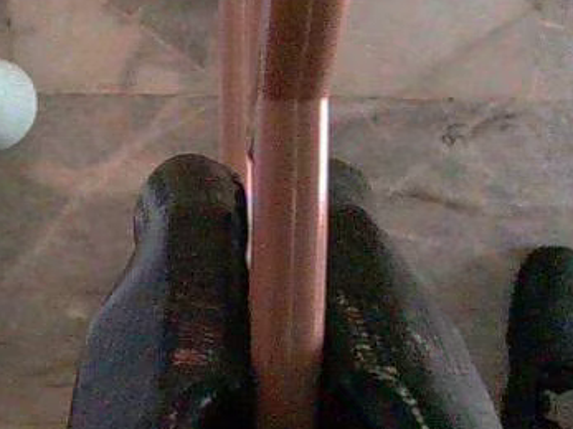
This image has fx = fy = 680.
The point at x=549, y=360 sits 643 millimetres from the camera.
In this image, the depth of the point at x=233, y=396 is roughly 59 millimetres.
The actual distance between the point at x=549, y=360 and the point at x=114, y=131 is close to 447 millimetres.
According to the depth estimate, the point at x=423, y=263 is 660 millimetres from the camera.
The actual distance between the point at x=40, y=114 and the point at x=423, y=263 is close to 389 millimetres.
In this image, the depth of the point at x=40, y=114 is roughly 604 millimetres.
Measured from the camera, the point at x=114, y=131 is 613 millimetres away.
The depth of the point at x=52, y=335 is 621 millimetres.
